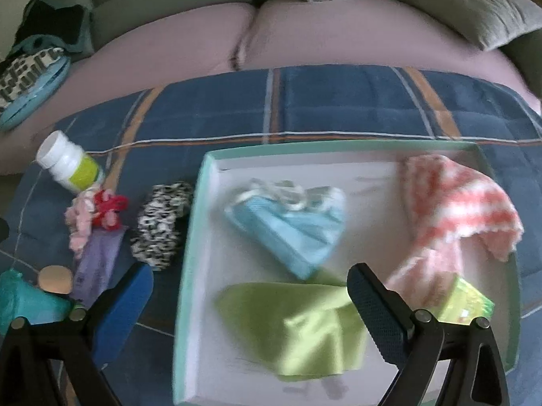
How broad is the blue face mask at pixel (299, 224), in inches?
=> 3.4 inches
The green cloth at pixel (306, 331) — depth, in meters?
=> 0.140 meters
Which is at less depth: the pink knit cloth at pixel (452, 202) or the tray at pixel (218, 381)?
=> the pink knit cloth
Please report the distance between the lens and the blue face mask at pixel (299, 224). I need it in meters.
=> 0.185 meters
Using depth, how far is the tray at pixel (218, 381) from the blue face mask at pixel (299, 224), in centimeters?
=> 14.8 centimeters
